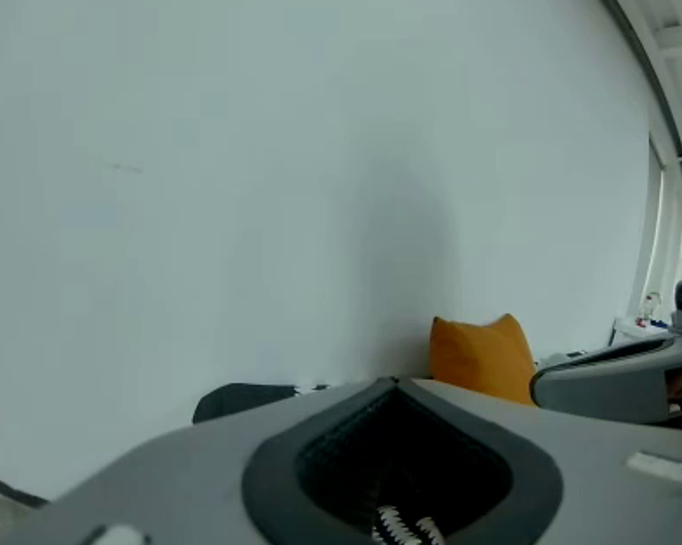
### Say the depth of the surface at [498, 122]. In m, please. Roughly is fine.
Roughly 0.55 m.

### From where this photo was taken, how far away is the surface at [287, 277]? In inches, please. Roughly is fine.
Close to 19 in.

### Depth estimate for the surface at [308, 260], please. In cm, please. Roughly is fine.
Approximately 50 cm.

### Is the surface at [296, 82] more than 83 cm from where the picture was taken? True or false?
False

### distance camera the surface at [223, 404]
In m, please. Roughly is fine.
Looks like 0.46 m.

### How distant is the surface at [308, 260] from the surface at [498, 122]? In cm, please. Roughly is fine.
It's about 61 cm.

